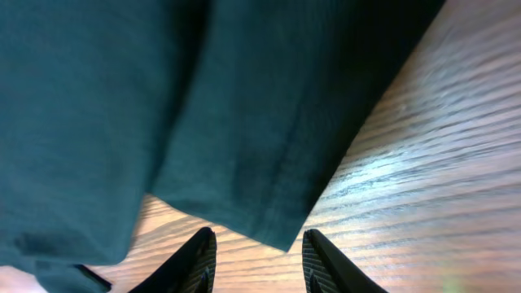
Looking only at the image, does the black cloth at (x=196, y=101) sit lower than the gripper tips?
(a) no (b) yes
(a) no
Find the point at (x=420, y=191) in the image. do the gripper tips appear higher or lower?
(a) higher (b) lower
(b) lower
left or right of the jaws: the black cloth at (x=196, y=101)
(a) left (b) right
(a) left
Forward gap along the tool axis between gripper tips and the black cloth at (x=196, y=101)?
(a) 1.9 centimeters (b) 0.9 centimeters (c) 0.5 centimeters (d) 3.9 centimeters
(a) 1.9 centimeters
